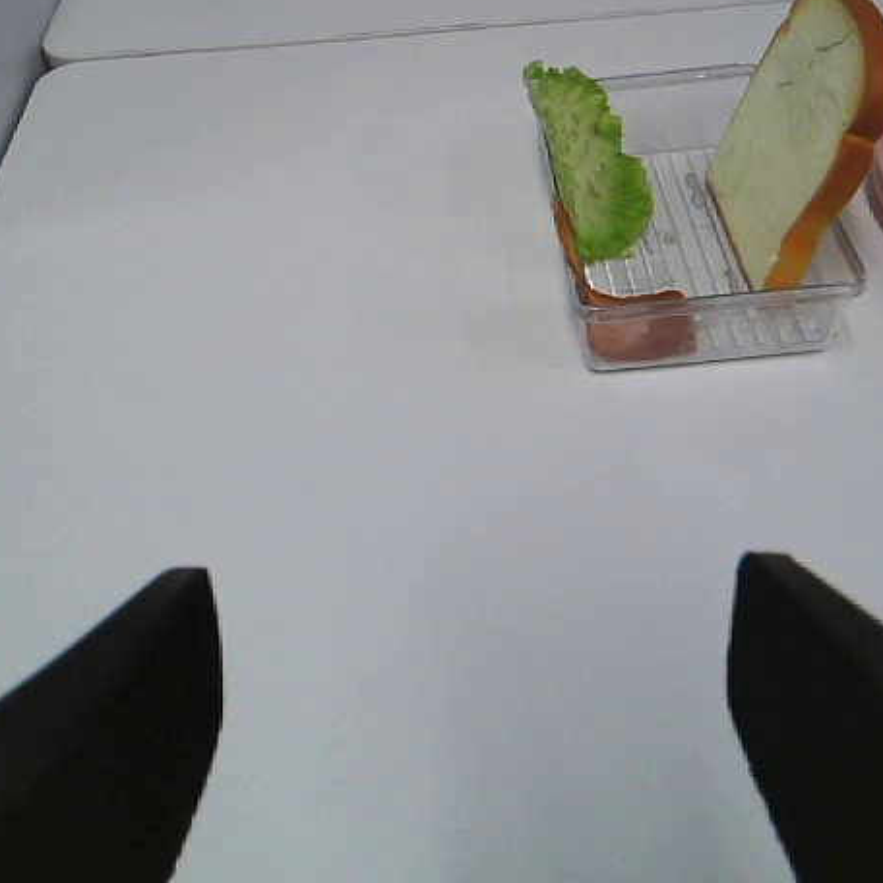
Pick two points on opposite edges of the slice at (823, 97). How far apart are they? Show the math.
True span ≈ 13.6 cm
Opposite edges: (741, 261), (871, 2)
Span in the image = √((871 − 741)² + (261 − 2)²) = 290 px
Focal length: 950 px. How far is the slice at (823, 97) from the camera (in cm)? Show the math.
Distance = focal length × true span / span in the image = 950 × 13.6 / 290 = 44.6 cm
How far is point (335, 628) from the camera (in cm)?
39.1
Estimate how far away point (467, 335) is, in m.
0.497
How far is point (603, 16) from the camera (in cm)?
69.8
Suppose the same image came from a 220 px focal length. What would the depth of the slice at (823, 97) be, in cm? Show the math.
Distance = focal length × true span / span in the image = 220 × 13.6 / 290 = 10.3 cm
